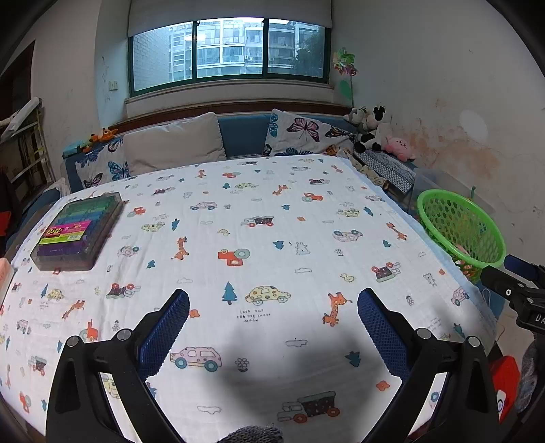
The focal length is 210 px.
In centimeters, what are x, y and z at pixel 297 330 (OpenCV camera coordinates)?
(2.8, 10.4, 20.6)

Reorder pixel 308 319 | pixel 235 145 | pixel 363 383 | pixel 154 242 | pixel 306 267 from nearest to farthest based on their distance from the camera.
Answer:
pixel 363 383 → pixel 308 319 → pixel 306 267 → pixel 154 242 → pixel 235 145

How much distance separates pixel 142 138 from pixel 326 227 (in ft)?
3.78

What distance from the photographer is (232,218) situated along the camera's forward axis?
0.36 m

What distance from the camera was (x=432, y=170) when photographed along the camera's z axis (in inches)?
34.08

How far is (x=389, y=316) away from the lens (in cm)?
7.9

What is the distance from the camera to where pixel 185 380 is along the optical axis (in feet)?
0.50

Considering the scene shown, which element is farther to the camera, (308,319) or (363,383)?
(308,319)

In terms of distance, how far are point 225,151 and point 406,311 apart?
4.159 feet

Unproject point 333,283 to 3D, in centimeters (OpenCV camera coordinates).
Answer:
(7.9, 6.6, 25.5)

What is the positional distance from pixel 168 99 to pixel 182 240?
183.9 cm

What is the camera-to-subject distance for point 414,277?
0.26 metres

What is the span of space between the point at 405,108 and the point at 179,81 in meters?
1.93

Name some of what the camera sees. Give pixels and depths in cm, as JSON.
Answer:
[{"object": "white cloth", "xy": [273, 245], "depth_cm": 30.9}]

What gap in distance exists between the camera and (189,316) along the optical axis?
0.699 ft

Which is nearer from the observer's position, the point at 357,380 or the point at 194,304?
the point at 357,380

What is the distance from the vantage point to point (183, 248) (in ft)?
0.98

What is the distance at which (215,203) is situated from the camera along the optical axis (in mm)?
402
